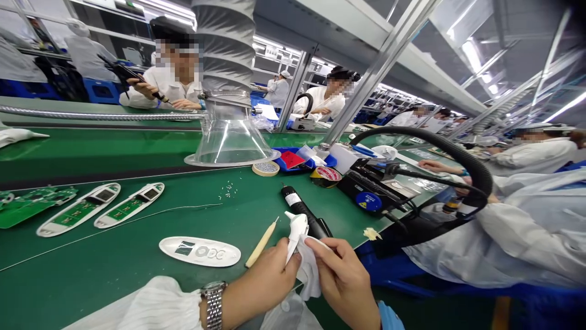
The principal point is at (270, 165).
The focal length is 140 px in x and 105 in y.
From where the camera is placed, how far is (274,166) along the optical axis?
46.4 cm

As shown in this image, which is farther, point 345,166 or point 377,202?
point 345,166

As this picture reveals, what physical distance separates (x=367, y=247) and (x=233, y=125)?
1.141 m

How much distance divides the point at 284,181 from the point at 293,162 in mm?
82

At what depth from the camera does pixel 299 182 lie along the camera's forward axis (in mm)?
438

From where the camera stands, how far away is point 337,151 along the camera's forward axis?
0.538 m

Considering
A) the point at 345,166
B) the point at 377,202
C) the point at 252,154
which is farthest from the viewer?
the point at 345,166

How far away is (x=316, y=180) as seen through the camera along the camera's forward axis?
0.437m

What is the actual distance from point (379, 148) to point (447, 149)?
9.77 inches

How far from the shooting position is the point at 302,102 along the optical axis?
4.138 ft

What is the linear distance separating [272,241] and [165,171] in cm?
37.4

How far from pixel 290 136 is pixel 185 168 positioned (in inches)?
28.56

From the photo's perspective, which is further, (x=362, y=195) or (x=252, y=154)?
(x=362, y=195)

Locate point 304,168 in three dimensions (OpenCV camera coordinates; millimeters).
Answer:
(105, 14, 440)

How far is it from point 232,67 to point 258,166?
1.047ft

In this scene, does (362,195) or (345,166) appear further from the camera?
(345,166)

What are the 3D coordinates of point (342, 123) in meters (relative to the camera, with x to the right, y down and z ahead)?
(0.257, -0.198, 0.507)

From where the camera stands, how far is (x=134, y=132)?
0.760m

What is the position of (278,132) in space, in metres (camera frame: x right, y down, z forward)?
(0.052, -0.258, 0.853)

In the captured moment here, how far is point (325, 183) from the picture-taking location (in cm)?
42.3

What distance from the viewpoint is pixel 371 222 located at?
36.3cm

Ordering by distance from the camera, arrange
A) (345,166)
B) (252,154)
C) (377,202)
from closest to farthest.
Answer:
(252,154) → (377,202) → (345,166)

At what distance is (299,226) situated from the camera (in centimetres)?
23.9
